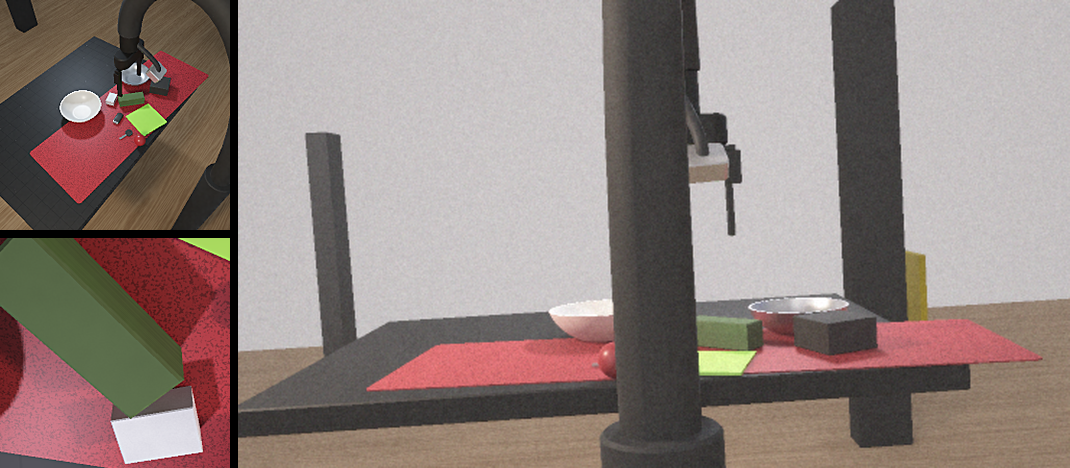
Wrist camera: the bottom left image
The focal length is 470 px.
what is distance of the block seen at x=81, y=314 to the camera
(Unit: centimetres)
19.1
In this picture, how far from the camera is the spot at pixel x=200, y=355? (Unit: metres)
0.231
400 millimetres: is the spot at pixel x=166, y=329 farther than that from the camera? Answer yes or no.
no
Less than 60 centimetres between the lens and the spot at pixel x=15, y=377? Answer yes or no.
yes
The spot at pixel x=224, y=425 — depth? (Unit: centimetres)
25.1
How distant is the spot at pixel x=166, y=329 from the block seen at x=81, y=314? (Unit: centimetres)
5.2
